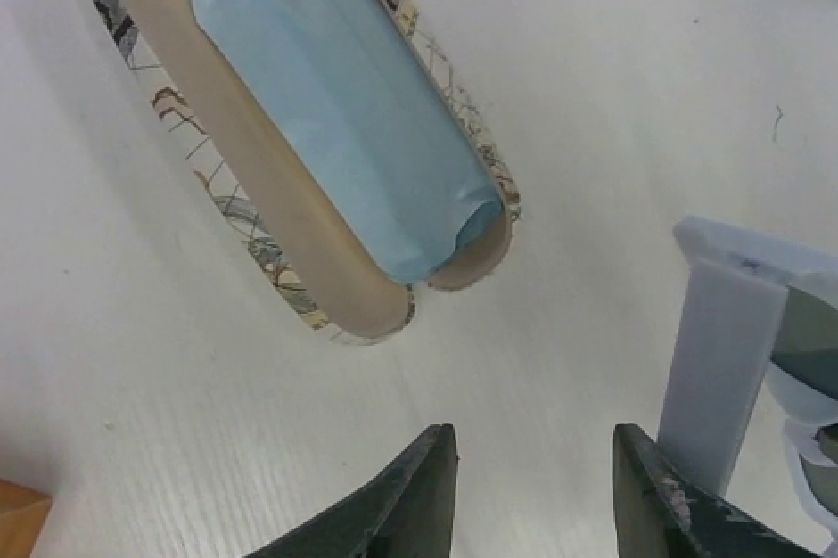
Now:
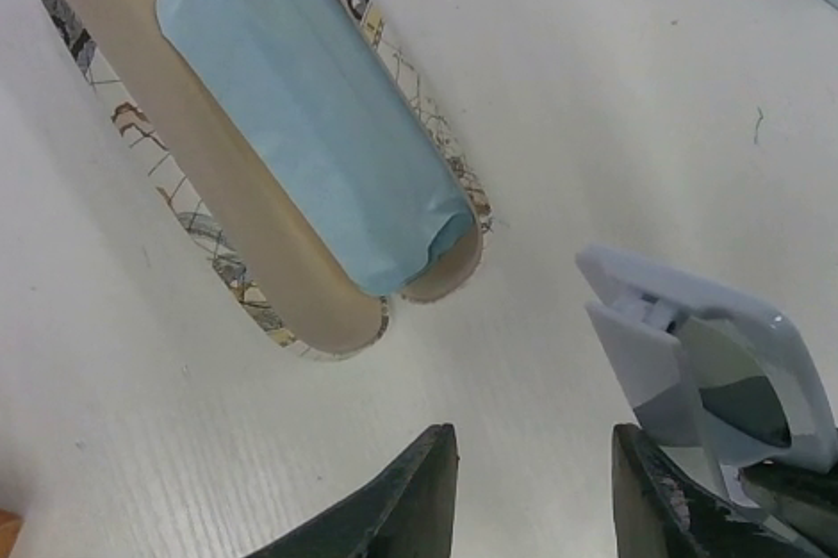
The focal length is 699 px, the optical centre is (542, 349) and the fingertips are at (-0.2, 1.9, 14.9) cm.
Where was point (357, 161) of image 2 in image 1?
[386, 150]
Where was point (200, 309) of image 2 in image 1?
[230, 293]
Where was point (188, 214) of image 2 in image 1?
[224, 198]
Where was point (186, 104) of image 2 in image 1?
[221, 91]
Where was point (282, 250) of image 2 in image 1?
[312, 236]
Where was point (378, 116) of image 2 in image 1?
[410, 105]
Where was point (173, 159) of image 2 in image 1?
[212, 143]
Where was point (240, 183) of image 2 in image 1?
[272, 169]
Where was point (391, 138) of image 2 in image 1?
[422, 127]
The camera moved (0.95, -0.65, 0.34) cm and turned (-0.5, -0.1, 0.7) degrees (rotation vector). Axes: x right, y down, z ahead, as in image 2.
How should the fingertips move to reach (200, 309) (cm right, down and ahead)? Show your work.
Match in image 1: (230, 293)
Lens distortion: small
Corrected for the turn = (230, 293) rotated by (0.5, 0.1, -0.7) degrees = (231, 291)
Disparity in x = 231 - 200 = 31 px
Pixels from centre = 231 - 542 = -311 px
Depth = (focal length * move right - pixels from centre * move ahead) / disparity = (699 * 0.95 - (-311) * 0.34) / 31 = (664.05 - (-105.74)) / 31 = 769.79 / 31 = 24.8 cm
Right of the camera = (x - centre x) * depth / focal length = (200 - 542) * 24.8 / 699 = -12.1 cm
Down from the camera = (y - centre y) * depth / focal length = (309 - 349) * 24.8 / 699 = -1.4 cm
Offset = (right, down, depth) - fingertips = (-12.1, -1.4, 24.8) - (-0.2, 1.9, 14.9) = (-11.9, -3.3, 9.9) cm
Between the fingers? no
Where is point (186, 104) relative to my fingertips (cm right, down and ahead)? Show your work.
Match in image 1: (221, 91)
Lens distortion: small
Corrected for the turn = (221, 91) rotated by (0.5, 0.1, -0.7) degrees = (218, 88)
Disparity in x = 218 - 186 = 32 px
Pixels from centre = 218 - 542 = -324 px
Depth = (focal length * move right - pixels from centre * move ahead) / disparity = (699 * 0.95 - (-324) * 0.34) / 32 = (664.05 - (-110.16)) / 32 = 774.21 / 32 = 24.2 cm
Right of the camera: about -12.5 cm
Down from the camera: about -8.6 cm
Offset = (right, down, depth) - fingertips = (-12.5, -8.6, 24.2) - (-0.2, 1.9, 14.9) = (-12.3, -10.5, 9.3) cm
Between the fingers? no
